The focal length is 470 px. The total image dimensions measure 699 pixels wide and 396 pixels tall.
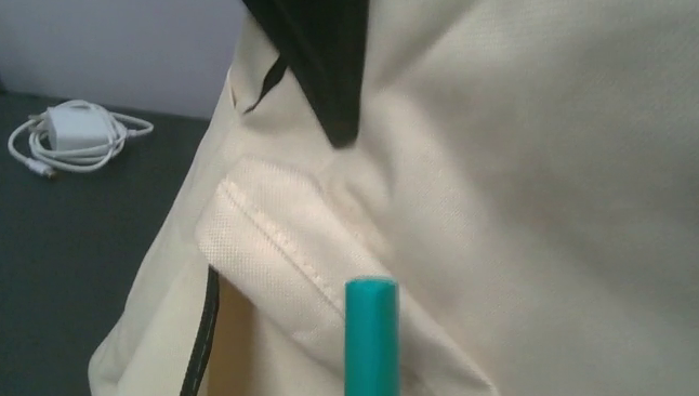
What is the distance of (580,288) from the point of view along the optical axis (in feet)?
0.364

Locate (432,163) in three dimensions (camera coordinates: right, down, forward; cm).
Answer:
(2.3, -0.9, 12.7)

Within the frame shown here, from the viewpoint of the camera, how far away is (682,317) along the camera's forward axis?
0.324 feet

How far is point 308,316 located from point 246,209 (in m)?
0.039

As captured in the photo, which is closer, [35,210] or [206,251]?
[206,251]

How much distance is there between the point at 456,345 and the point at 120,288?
12.19 inches

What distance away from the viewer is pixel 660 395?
0.339 feet

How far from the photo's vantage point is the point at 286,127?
0.168 m

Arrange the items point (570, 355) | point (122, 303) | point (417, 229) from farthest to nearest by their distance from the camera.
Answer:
1. point (122, 303)
2. point (417, 229)
3. point (570, 355)

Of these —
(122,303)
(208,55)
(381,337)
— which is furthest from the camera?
(208,55)

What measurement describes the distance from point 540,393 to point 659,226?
5.2 cm

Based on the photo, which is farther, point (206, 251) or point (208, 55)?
point (208, 55)

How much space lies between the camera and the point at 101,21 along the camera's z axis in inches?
19.93

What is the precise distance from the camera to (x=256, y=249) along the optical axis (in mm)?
144

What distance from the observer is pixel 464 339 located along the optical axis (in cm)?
12.9

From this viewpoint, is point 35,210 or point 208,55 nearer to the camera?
point 35,210

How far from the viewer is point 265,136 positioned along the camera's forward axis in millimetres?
173

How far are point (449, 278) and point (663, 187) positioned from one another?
0.057 metres

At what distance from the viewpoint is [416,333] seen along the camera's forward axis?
12.6 cm

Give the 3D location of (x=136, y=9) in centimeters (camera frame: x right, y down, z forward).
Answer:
(-22.4, -20.0, 50.4)

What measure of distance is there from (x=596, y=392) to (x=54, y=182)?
17.70 inches

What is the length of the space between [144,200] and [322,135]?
33.5cm

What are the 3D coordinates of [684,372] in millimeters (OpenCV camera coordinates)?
(75, 39, 100)
